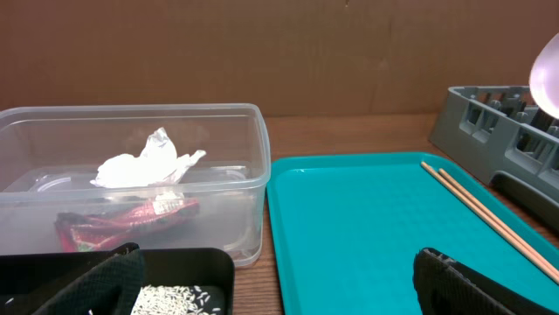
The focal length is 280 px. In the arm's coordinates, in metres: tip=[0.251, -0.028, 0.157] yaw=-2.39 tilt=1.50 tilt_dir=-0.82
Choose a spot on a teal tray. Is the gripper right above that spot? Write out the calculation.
Teal tray: at (376, 228)
Spot straight below the gripper: below the picture
Error right in the picture: about 0.124 m
Error up in the picture: about 0.188 m
Picture right, in the arm's axes = (cos(yaw), sin(yaw)) = (cos(-2.39), sin(-2.39)) = (-0.731, -0.683)
Picture up, in the arm's axes = (-sin(yaw), cos(yaw)) = (0.683, -0.731)
Move = error right * picture right + error up * picture up = 0.124 * (-0.731, -0.683) + 0.188 * (0.683, -0.731) = (0.038, -0.222) m
Target = tip + move = (0.251, -0.028) + (0.038, -0.222) = (0.289, -0.250) m
Distance to move = sqrt(0.038^2 + (-0.222)^2) = 0.225 m
Lined up (within 0.02 m)? 0.225 >= 0.02, so no
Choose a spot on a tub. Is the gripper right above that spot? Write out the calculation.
Tub: at (236, 157)
Spot straight below the gripper: below the picture
Error right in the picture: about -0.060 m
Error up in the picture: about 0.301 m
Picture right, in the arm's axes = (cos(yaw), sin(yaw)) = (cos(-2.39), sin(-2.39)) = (-0.731, -0.683)
Picture up, in the arm's axes = (-sin(yaw), cos(yaw)) = (0.683, -0.731)
Move = error right * picture right + error up * picture up = -0.060 * (-0.731, -0.683) + 0.301 * (0.683, -0.731) = (0.249, -0.179) m
Target = tip + move = (0.251, -0.028) + (0.249, -0.179) = (0.500, -0.207) m
Distance to move = sqrt(0.249^2 + (-0.179)^2) = 0.307 m
Lined up (within 0.02 m)? 0.307 >= 0.02, so no
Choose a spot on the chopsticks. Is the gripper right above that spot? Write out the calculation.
Chopsticks: at (489, 218)
Spot straight below the gripper: below the picture
Error right in the picture: about 0.276 m
Error up in the picture: about 0.207 m
Picture right, in the arm's axes = (cos(yaw), sin(yaw)) = (cos(-2.39), sin(-2.39)) = (-0.731, -0.683)
Picture up, in the arm's axes = (-sin(yaw), cos(yaw)) = (0.683, -0.731)
Move = error right * picture right + error up * picture up = 0.276 * (-0.731, -0.683) + 0.207 * (0.683, -0.731) = (-0.060, -0.340) m
Target = tip + move = (0.251, -0.028) + (-0.060, -0.340) = (0.191, -0.368) m
Distance to move = sqrt((-0.060)^2 + (-0.340)^2) = 0.345 m
Lined up (within 0.02 m)? 0.345 >= 0.02, so no
